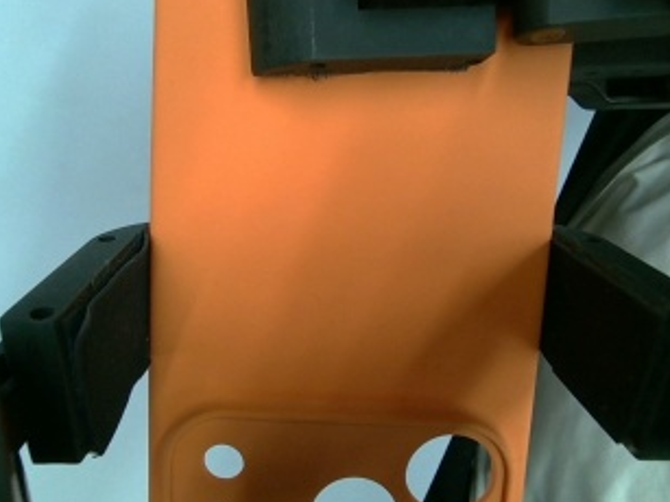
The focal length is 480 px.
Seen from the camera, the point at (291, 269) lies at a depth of 0.083 m.
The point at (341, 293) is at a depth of 0.084 m.
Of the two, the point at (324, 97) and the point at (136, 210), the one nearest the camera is the point at (324, 97).
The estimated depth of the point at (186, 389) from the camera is 0.084 m.
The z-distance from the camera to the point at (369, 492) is 0.237 m.
